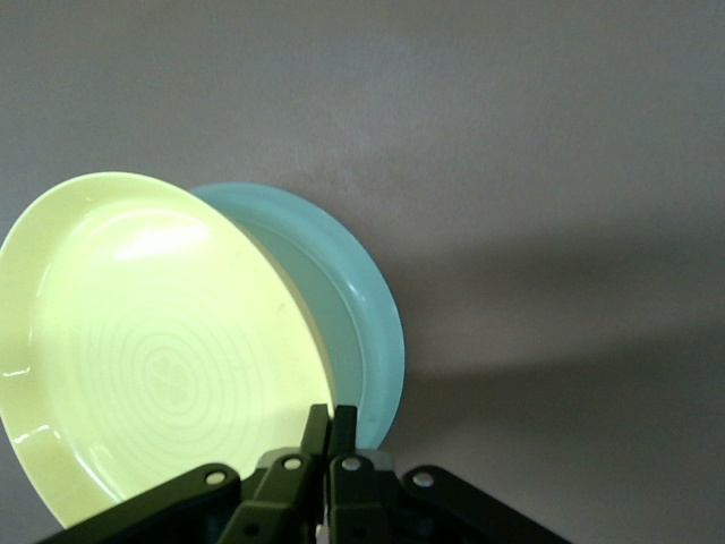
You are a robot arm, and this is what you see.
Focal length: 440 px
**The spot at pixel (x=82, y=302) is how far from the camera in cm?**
Around 20.1cm.

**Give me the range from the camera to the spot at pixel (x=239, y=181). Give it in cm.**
Around 23.3cm.

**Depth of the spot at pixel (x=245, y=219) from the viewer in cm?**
Around 21.7cm.

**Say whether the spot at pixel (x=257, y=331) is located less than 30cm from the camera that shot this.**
Yes.

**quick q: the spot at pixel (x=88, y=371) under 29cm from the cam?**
Yes.

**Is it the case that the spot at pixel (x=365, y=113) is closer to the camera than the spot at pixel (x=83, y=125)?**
Yes.

